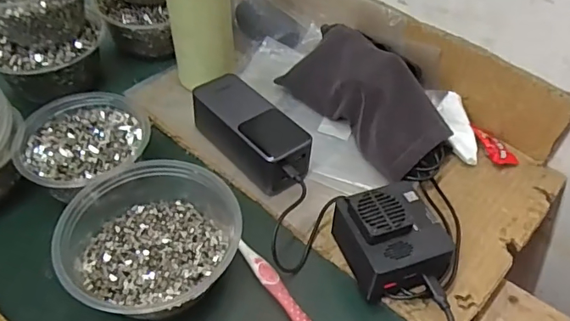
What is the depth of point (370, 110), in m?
0.484
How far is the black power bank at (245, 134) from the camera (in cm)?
49.1
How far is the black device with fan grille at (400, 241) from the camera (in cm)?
41.0
